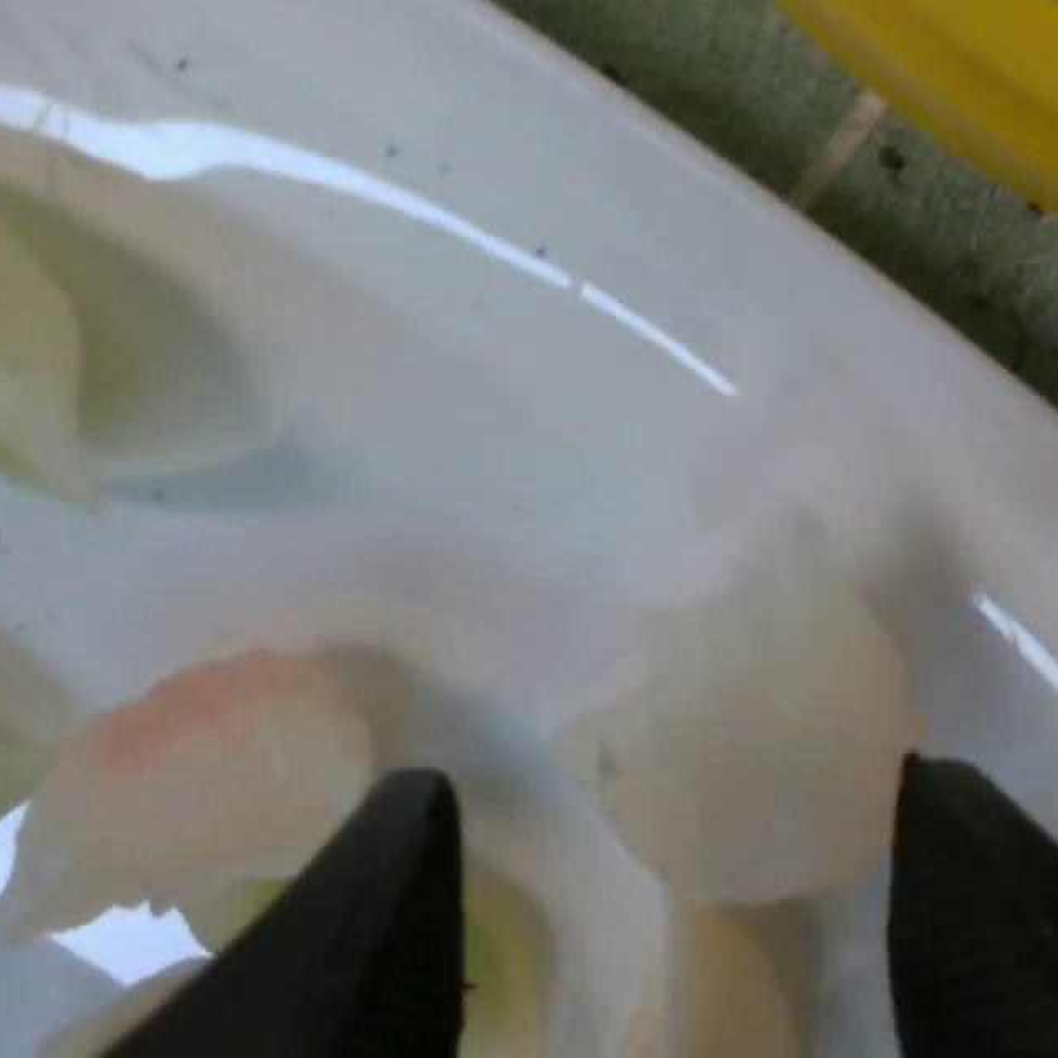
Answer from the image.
Query: From the camera, how far is the pale dumpling at (754,760)?
Result: 6 inches
Query: Does the pale dumpling at (754,760) stretch wider than 0.8 inches? True or false?
Result: true
Query: I'd like the distance from the camera to the plate at (524,413).
Result: 6 inches
